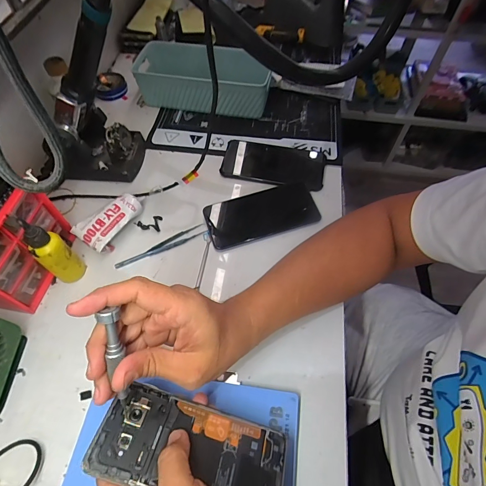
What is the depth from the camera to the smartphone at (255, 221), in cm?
47.2
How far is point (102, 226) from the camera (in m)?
0.444
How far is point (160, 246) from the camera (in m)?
0.450
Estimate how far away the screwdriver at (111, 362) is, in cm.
25.8
